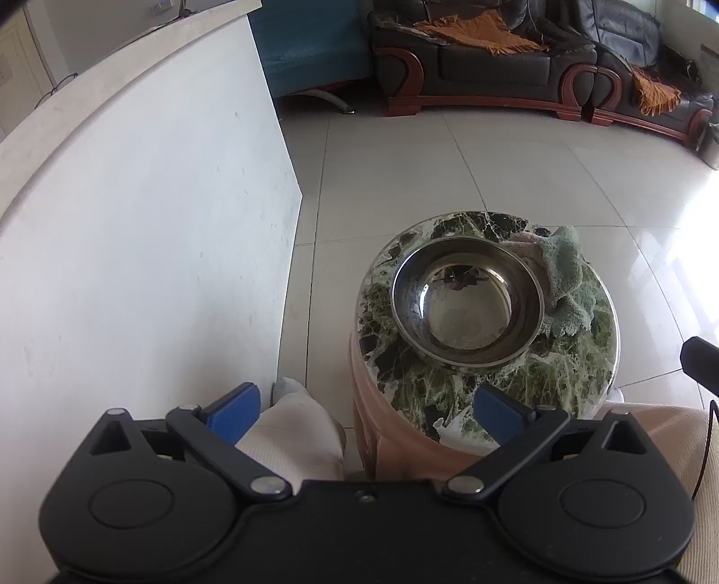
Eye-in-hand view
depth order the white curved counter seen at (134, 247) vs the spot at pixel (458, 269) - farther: The white curved counter seen at (134, 247)
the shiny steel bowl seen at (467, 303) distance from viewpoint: 29 centimetres
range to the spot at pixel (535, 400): 28 centimetres
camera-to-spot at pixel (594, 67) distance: 117 centimetres
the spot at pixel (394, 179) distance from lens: 129 centimetres
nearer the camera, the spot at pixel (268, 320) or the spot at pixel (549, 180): The spot at pixel (268, 320)
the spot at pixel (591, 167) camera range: 125 centimetres
